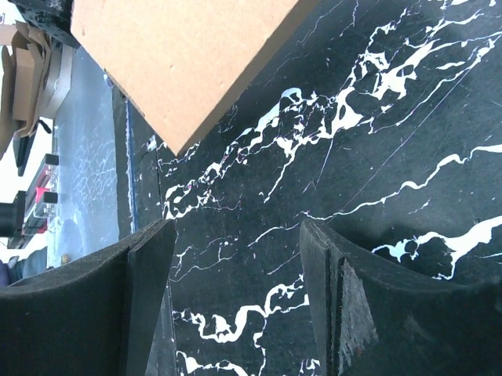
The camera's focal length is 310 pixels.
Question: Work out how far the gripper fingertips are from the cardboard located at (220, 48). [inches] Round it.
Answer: Around 5 inches

